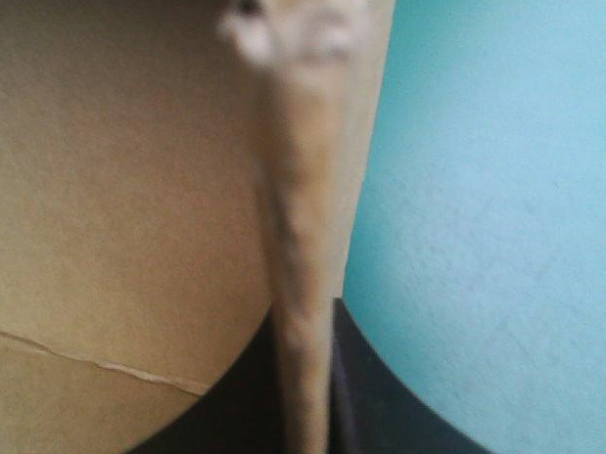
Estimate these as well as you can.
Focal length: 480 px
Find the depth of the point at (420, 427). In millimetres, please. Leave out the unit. 70
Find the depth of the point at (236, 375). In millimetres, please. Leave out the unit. 84
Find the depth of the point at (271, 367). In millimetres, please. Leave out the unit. 87
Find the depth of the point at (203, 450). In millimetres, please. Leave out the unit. 62
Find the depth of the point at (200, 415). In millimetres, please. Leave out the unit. 72
